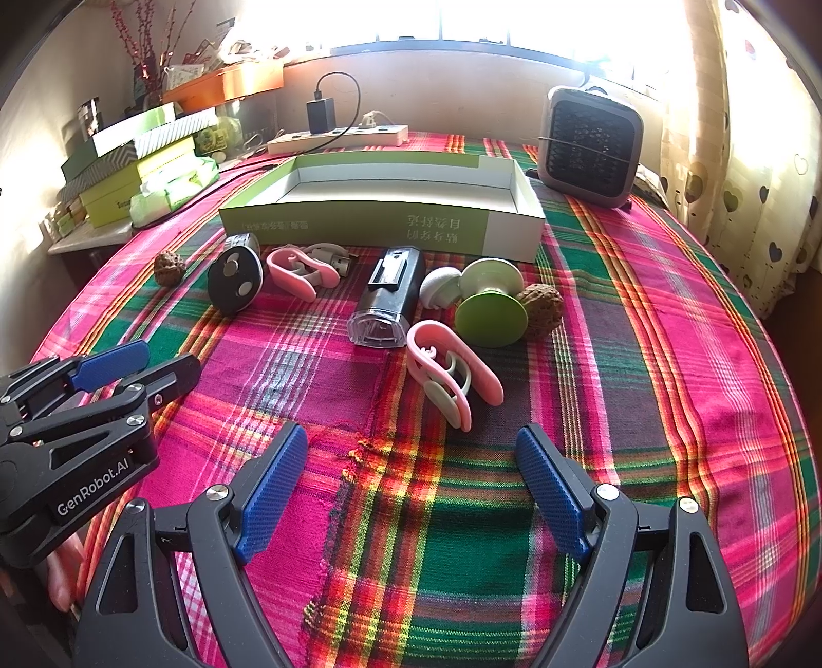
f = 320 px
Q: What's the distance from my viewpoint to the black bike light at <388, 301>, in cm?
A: approximately 14.6 cm
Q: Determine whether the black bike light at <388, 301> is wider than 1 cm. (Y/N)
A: Y
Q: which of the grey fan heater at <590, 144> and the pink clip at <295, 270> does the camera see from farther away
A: the grey fan heater
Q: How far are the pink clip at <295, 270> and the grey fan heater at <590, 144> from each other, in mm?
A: approximately 322 mm
